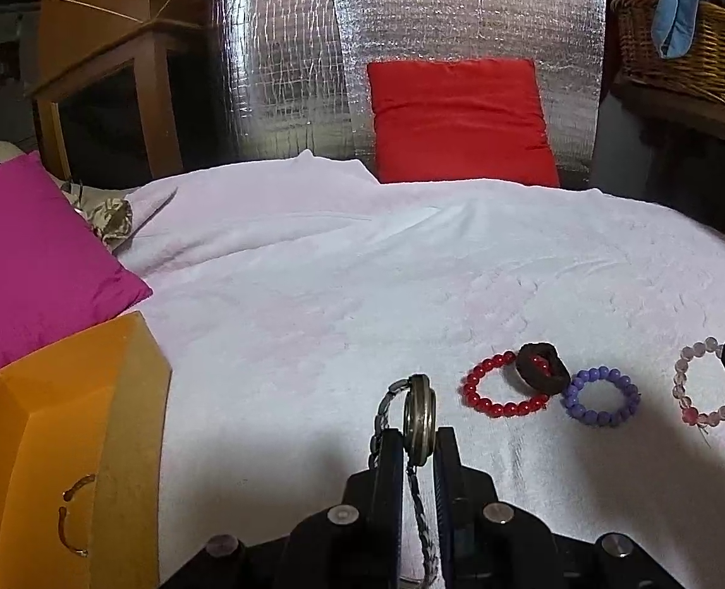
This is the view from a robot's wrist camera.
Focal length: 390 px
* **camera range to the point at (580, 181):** 961 millimeters
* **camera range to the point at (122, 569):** 130 millimeters
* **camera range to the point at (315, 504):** 198 millimeters
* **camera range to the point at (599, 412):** 212 millimeters
